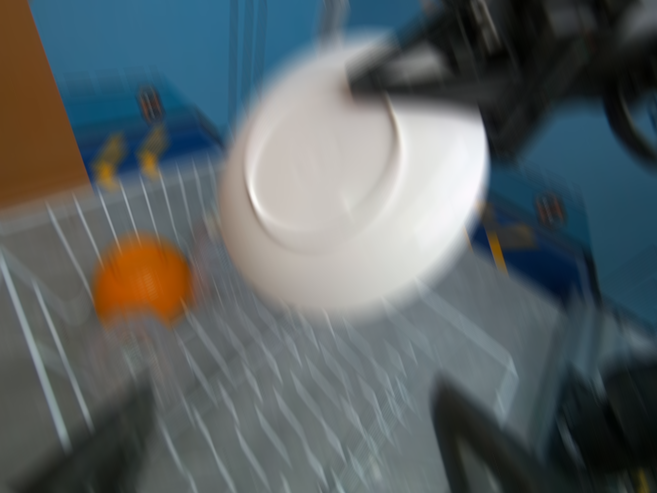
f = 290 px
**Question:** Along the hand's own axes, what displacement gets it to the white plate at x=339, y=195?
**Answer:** You'd move 2.7 centimeters right, 3.2 centimeters up and 9.6 centimeters forward.

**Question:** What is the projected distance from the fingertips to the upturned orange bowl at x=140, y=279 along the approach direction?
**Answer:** Approximately 20.6 centimeters.

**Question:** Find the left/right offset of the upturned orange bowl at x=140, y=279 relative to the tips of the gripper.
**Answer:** Roughly 17.1 centimeters left.

